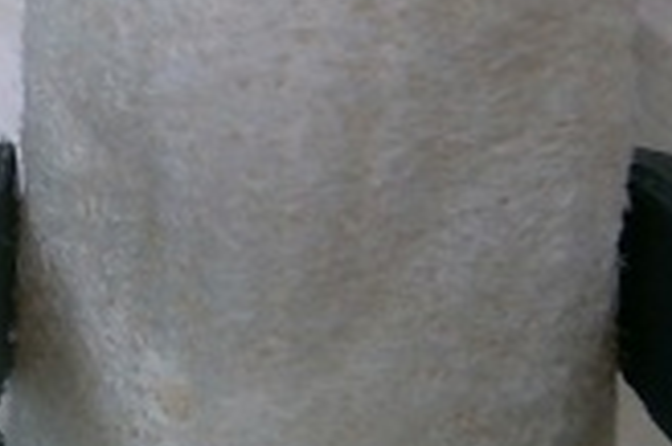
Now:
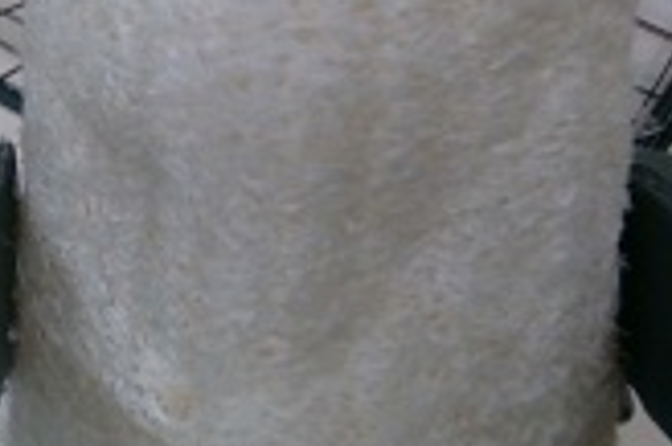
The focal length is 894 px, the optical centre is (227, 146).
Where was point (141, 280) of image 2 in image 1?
moved
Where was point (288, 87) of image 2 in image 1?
moved
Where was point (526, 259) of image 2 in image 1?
moved
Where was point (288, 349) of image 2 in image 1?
moved
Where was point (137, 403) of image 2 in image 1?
moved
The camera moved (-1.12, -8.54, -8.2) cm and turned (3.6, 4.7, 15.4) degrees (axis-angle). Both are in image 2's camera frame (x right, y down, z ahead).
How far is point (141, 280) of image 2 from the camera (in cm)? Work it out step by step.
Match in image 1: it moved, so can't triangulate
Depth ≈ 7.7 cm
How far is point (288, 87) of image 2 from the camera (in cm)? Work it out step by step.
Match in image 1: it moved, so can't triangulate
Depth ≈ 7.0 cm
